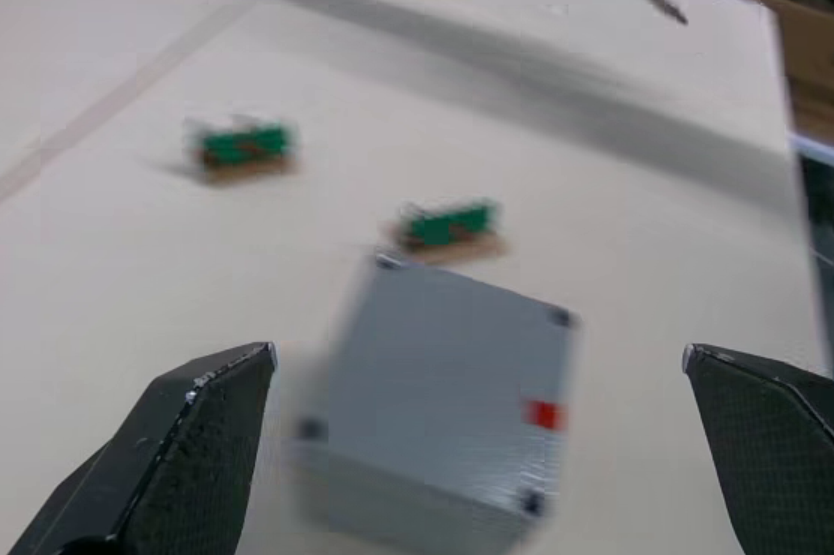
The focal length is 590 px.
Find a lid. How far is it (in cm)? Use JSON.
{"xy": [434, 369], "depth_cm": 17.6}
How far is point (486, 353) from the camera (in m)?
0.183
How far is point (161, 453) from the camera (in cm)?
6.3
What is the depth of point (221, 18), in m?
0.408
